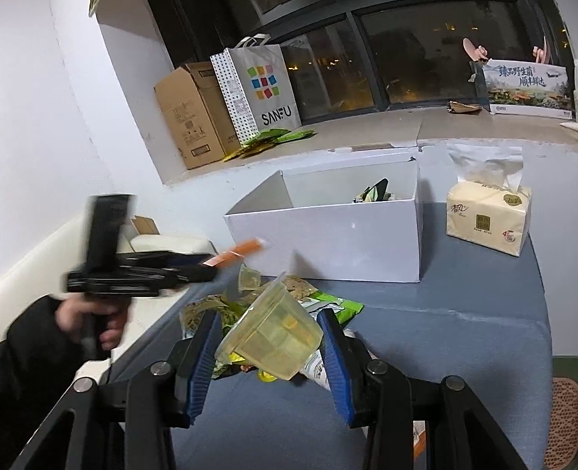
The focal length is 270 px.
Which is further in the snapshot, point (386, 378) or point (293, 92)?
point (293, 92)

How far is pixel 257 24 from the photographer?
1061 millimetres

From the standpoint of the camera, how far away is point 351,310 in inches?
12.42

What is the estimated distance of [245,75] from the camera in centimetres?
84.5

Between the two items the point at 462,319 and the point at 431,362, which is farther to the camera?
the point at 462,319

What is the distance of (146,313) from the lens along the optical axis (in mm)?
886

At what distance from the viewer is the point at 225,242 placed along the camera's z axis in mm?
952

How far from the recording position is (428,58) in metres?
0.717

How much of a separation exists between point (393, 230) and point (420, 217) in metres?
0.067

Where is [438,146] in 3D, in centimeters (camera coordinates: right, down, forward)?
(28.2, -16.7, 43.1)

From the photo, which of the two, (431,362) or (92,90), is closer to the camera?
(431,362)

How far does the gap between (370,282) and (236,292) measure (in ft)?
0.702

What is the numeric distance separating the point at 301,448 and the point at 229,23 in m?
1.680

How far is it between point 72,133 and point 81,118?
0.104 m

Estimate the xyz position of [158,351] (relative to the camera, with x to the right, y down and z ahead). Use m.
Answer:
(-0.196, 0.176, 0.346)

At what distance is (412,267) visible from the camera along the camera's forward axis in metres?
0.314

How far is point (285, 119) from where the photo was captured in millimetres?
1032

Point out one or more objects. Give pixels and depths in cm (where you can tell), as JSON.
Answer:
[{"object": "cardboard box", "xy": [188, 111], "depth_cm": 86.4}, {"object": "orange packet", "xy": [241, 251]}, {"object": "clear yellowish jelly cup", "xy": [271, 337]}, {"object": "SANFU bag", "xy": [258, 89], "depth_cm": 90.6}, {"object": "blue table", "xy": [468, 339], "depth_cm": 22.3}, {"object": "tissue pack", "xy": [488, 220], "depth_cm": 30.3}]
